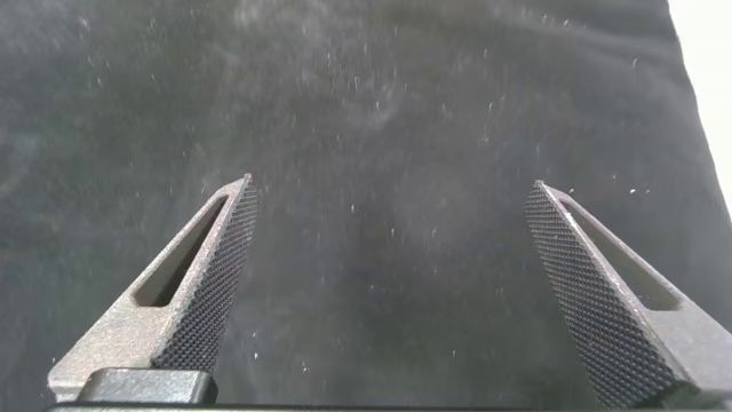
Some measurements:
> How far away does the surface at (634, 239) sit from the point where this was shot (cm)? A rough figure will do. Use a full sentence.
The surface at (634, 239) has a depth from the camera of 23 centimetres.
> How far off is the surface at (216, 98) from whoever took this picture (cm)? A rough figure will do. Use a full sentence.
The camera sees the surface at (216, 98) at a depth of 23 centimetres.
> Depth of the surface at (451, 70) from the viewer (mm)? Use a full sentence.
The distance from the camera to the surface at (451, 70) is 265 millimetres.
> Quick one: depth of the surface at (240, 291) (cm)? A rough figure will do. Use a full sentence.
Measured from the camera, the surface at (240, 291) is 19 centimetres away.
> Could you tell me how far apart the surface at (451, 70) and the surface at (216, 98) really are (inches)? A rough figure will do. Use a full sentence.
A string stretched from the surface at (451, 70) to the surface at (216, 98) would measure 6 inches.
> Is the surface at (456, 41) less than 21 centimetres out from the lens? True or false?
False.
